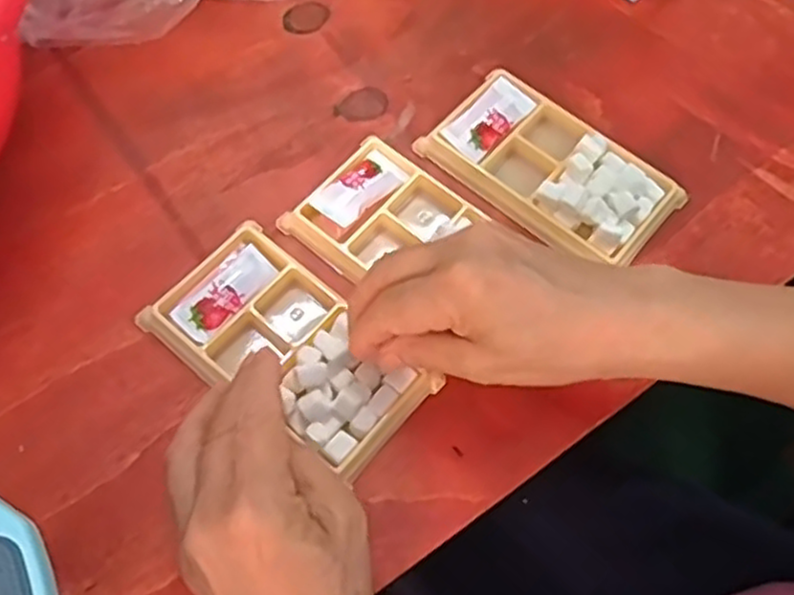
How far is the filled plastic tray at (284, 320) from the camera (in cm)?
36.8
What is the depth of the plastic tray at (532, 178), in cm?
42.3
